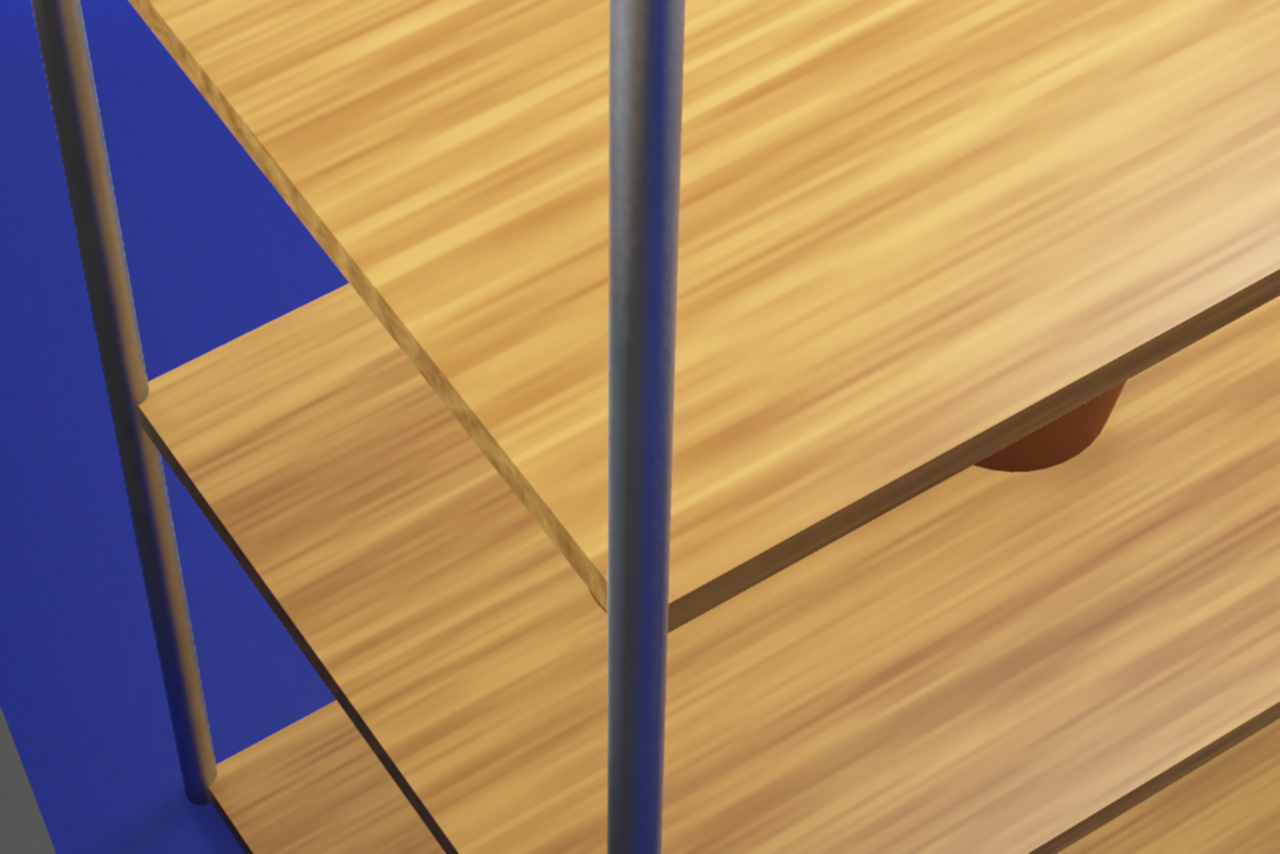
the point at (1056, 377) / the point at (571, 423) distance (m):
0.101
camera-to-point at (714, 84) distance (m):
0.744
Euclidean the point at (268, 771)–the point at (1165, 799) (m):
0.300
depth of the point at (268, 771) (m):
1.126
